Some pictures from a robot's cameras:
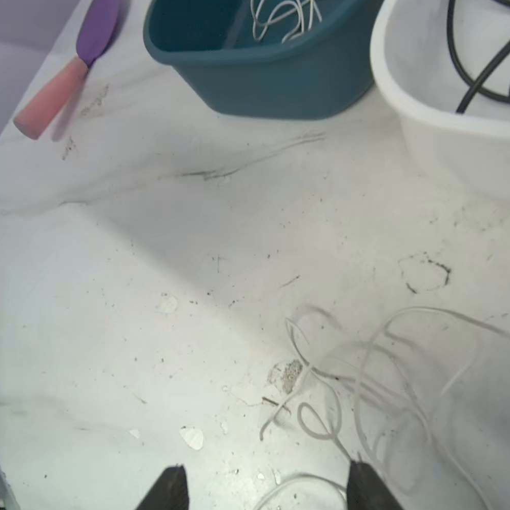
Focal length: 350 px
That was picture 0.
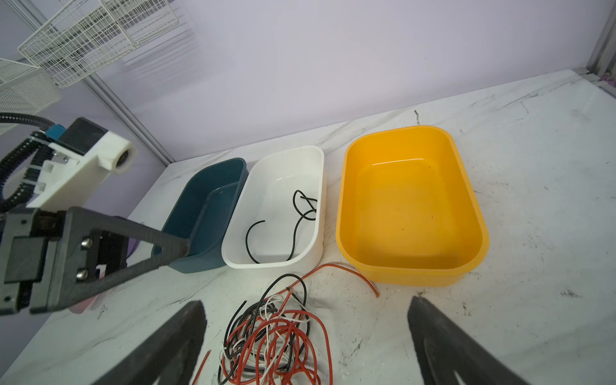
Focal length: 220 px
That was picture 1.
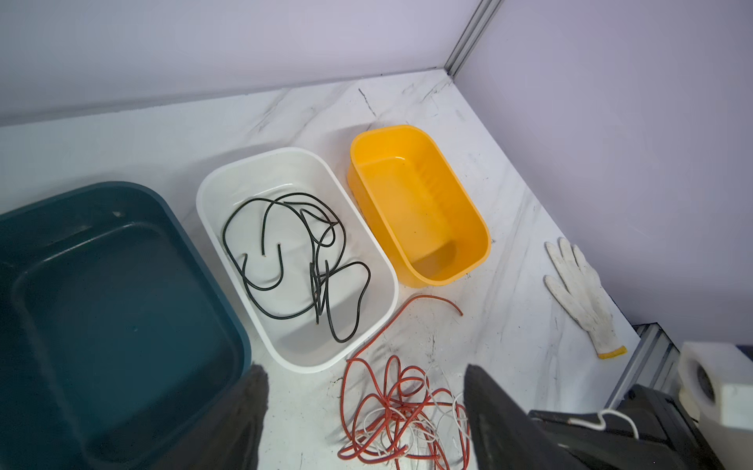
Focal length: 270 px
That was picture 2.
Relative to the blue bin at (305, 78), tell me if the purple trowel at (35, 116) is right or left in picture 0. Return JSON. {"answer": "left"}
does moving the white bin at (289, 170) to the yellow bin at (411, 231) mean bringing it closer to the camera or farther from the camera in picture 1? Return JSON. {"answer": "closer"}
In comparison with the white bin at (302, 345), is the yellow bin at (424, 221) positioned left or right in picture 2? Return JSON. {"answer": "right"}
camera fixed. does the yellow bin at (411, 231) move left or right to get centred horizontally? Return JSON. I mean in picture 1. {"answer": "left"}
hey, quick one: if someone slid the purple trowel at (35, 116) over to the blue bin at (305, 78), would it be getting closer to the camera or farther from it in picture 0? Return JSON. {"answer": "closer"}
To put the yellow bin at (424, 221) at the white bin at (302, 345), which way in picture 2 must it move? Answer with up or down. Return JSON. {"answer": "down"}
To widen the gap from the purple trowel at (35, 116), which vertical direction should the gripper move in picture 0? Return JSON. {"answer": "down"}
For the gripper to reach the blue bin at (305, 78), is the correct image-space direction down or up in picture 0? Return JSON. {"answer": "up"}
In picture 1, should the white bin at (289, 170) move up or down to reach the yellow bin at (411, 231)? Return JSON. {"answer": "down"}
